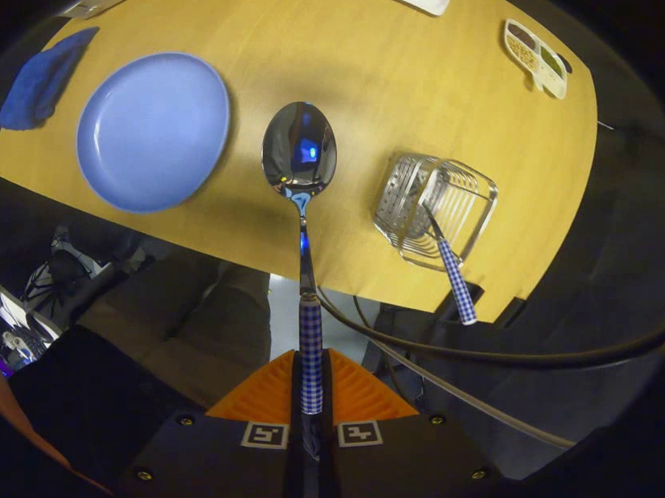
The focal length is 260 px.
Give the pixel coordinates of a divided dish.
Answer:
[536,58]

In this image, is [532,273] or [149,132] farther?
[532,273]

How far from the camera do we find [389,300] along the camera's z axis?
367 millimetres

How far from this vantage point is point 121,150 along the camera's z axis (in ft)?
0.71

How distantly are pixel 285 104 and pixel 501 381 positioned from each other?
1.16m

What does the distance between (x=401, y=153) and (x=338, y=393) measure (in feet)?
0.92

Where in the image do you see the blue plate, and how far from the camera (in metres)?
(152, 131), 0.218 metres

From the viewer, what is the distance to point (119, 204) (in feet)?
0.77

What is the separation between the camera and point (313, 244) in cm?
31.5

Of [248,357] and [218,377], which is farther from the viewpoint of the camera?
[248,357]

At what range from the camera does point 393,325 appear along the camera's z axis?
1315mm

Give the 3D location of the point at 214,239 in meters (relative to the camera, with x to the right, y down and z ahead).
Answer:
(-0.143, -0.013, 0.297)

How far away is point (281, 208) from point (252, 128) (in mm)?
110

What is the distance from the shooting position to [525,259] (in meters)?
0.37

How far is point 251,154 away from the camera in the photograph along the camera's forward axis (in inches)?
10.18

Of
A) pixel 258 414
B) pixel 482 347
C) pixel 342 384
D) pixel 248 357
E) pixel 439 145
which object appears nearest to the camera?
pixel 258 414

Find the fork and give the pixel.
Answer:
(452,269)

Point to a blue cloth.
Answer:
[40, 80]

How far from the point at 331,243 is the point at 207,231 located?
0.15 meters

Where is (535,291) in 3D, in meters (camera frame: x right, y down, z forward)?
(0.408, 0.096, 0.406)

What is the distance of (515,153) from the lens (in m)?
0.29

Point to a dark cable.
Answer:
(516, 360)

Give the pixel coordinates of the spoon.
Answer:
[301, 185]
